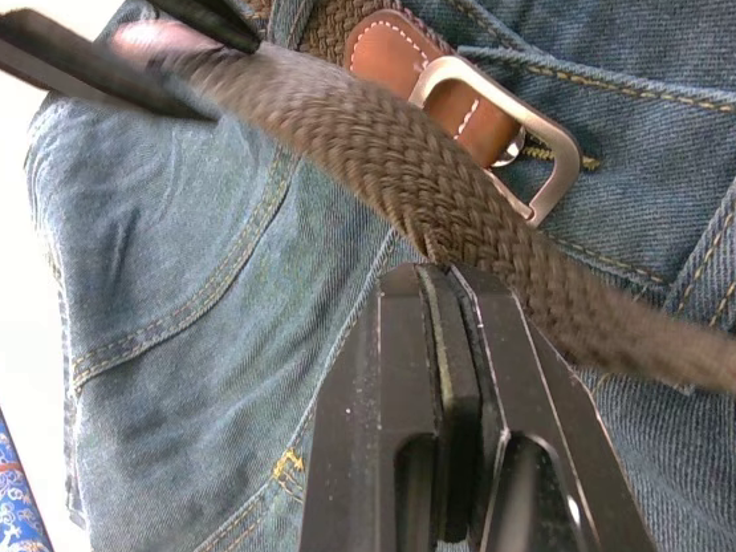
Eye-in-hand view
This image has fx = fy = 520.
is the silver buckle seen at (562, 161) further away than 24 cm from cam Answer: no
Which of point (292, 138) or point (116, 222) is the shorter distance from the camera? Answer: point (292, 138)
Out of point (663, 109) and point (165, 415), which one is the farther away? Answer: point (165, 415)
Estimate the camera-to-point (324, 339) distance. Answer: about 19.0 cm
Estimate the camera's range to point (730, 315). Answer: about 10.3 cm
